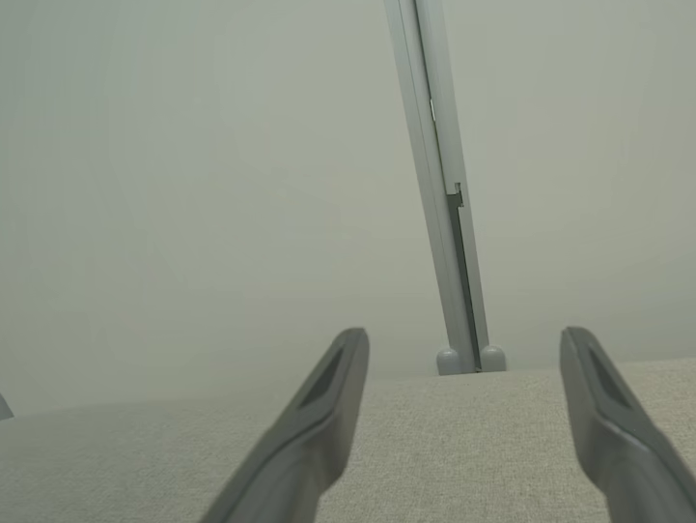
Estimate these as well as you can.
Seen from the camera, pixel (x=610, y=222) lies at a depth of 0.613 m.
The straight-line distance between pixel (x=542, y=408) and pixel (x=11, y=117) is 0.925 m.
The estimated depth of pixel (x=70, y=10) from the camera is 0.792 m.
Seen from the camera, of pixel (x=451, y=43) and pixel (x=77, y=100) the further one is pixel (x=77, y=100).
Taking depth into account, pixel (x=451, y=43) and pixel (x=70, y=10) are 0.552 m apart.
